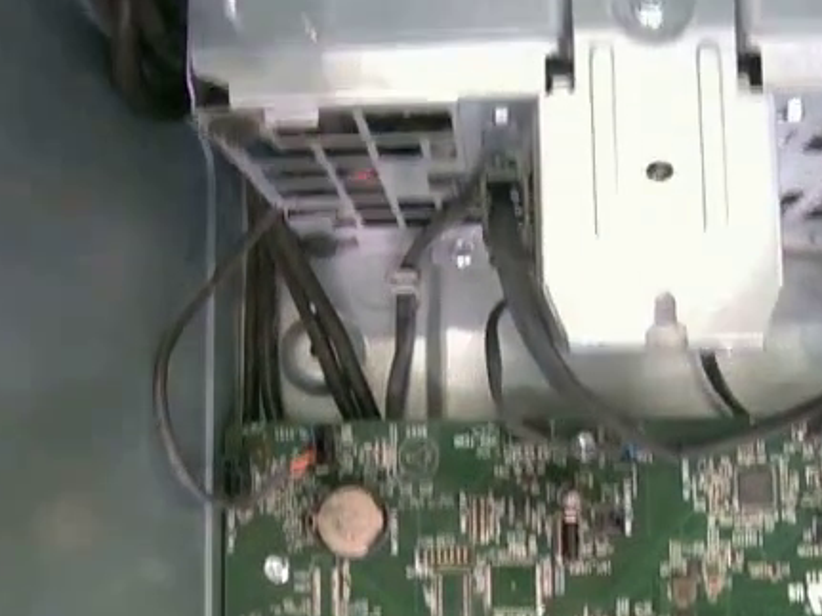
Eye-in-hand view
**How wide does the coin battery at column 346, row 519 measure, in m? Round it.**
0.02

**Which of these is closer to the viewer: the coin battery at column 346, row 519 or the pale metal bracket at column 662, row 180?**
pale metal bracket

